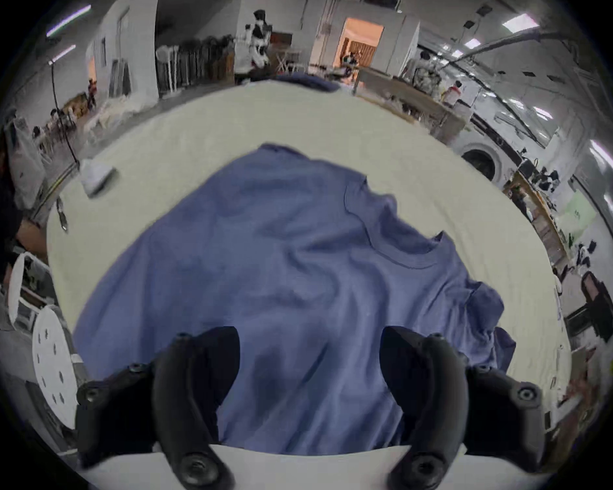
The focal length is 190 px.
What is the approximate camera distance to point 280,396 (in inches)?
4.42

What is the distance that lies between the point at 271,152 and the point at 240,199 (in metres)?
0.087

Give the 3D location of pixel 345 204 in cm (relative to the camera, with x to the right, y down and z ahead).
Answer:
(4.7, -4.9, 21.6)

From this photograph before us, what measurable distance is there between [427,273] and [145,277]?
1.014 feet

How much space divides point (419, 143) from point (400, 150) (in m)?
0.198

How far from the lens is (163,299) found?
0.122 m

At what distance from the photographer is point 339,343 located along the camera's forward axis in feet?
0.467

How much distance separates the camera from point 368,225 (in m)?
0.205

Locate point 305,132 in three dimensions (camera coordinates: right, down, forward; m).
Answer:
(-0.002, -0.217, 0.317)

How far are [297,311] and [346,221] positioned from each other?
4.35 inches

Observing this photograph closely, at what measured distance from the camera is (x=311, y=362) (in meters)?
0.132

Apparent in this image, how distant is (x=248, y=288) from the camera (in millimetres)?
147

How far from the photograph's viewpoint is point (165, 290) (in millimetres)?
126

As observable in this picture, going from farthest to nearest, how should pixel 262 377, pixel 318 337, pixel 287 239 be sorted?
1. pixel 287 239
2. pixel 318 337
3. pixel 262 377

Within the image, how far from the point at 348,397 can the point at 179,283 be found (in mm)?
174

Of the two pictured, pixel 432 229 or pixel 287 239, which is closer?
pixel 287 239

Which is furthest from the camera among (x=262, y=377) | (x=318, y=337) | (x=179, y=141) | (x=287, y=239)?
(x=179, y=141)

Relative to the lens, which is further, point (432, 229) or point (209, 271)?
point (432, 229)

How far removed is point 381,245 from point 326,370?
14.5cm

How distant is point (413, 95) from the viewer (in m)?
0.896

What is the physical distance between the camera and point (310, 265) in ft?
0.565

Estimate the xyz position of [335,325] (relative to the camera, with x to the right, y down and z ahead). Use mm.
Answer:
(25, 70, 150)

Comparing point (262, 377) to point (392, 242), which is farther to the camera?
point (392, 242)
